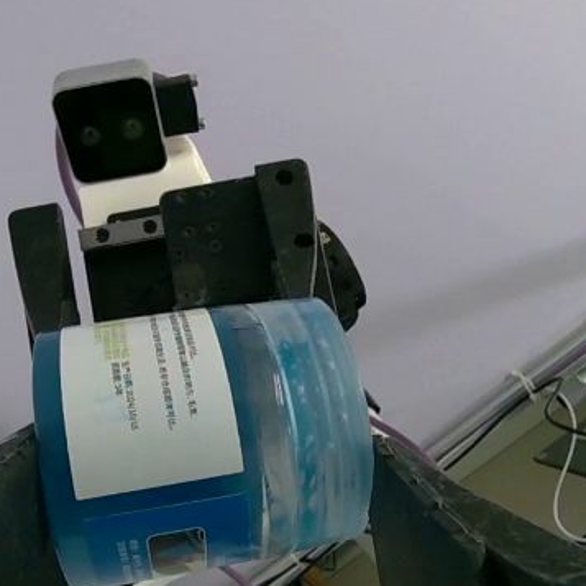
**What's the z-distance of the blue-lidded tub at pixel column 207, row 442 from the camera?**
roughly 14 centimetres

**What width must the gripper clear to close on the blue-lidded tub at pixel column 207, row 442?**
roughly 7 centimetres

